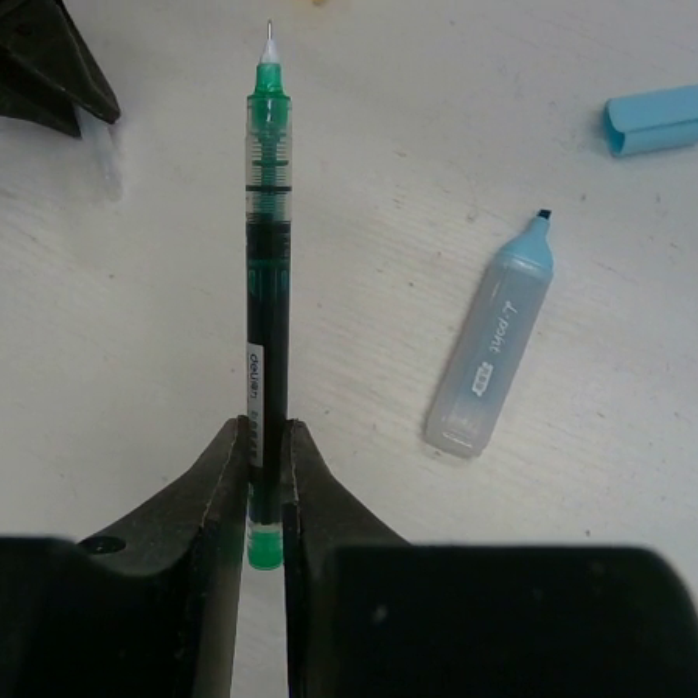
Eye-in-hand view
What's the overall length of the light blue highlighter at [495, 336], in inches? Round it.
I'd put the light blue highlighter at [495, 336] at 4in.
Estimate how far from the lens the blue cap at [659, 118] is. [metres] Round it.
0.24m, roughly.
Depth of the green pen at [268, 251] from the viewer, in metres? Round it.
0.13m or so.
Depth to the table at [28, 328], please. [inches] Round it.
That's 10in.
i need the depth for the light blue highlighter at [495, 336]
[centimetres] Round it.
23cm.
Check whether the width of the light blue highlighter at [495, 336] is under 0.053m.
yep
